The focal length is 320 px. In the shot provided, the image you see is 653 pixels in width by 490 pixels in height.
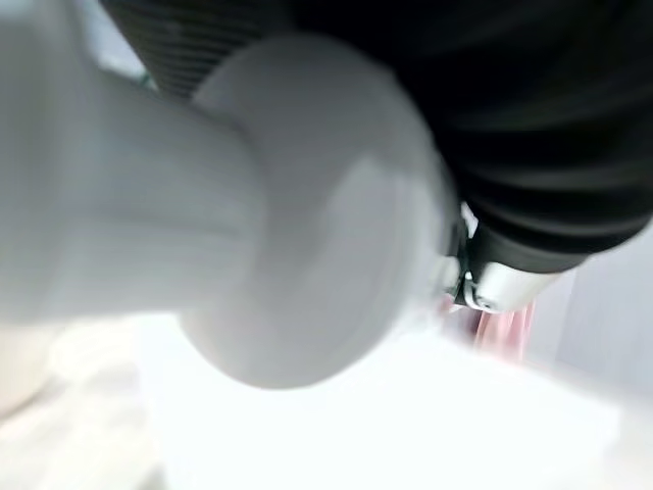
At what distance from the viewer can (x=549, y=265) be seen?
0.101 metres

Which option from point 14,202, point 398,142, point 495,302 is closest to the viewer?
point 14,202

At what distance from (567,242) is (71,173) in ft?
0.334

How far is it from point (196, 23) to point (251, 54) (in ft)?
0.051

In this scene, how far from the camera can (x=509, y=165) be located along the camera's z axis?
64 millimetres

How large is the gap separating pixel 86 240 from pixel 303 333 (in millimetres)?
33

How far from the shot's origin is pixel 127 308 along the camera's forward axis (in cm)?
4.9

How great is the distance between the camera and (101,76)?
0.041m

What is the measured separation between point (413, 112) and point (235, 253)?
3.7 cm

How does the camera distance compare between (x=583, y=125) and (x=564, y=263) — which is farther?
(x=564, y=263)

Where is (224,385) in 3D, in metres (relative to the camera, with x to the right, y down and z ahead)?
(-0.041, 0.046, 0.120)

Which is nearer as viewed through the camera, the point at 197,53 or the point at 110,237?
the point at 110,237

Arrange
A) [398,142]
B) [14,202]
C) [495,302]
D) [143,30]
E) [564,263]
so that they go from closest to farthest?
[14,202], [398,142], [143,30], [564,263], [495,302]

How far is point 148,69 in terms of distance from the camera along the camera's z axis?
0.082 meters

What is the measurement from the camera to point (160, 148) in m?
0.041

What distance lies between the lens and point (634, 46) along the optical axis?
37mm

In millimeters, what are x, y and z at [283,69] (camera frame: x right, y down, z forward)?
(-9, -33, 54)

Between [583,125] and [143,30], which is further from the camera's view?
[143,30]

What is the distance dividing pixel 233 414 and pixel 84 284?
0.365ft

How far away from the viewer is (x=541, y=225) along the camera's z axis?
7.6cm

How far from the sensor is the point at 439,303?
10.2cm

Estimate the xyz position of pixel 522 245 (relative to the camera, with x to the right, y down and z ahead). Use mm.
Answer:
(54, -5, 93)
